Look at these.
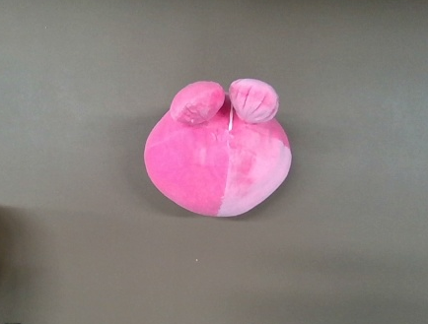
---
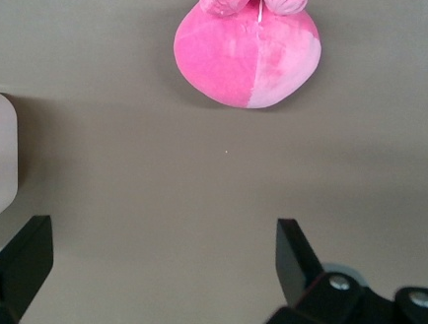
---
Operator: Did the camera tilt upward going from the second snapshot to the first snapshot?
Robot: yes
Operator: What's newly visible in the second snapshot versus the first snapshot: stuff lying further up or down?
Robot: down
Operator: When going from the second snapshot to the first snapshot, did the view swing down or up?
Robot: up
